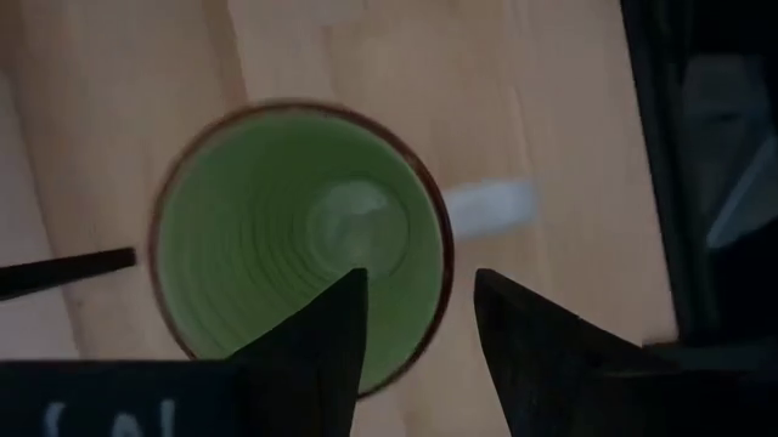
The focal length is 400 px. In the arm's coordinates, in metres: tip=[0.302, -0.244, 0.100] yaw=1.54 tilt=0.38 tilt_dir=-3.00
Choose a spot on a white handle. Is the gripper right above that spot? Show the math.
White handle: pixel (490, 205)
Spot straight below the gripper: (428, 289)
Error right in the picture ≈ 0.036 m
Error up in the picture ≈ 0.031 m
Picture right, in the arm's axes = (cos(yaw), sin(yaw)) = (cos(1.54), sin(1.54)) = (0.031, 1.000)
Picture up, in the arm's axes = (-sin(yaw), cos(yaw)) = (-1.000, 0.031)
Move = error right × picture right + error up × picture up = 0.036 × (0.031, 1.000) + 0.031 × (-1.000, 0.031) = (-0.030, 0.037) m
Goal = tip + move = (0.302, -0.244) + (-0.030, 0.037) = (0.272, -0.207) m
Length of the move = √((-0.030)² + 0.037²) = 0.048 m
Lined up (within 0.02 m)? 0.048 ≥ 0.02, so no
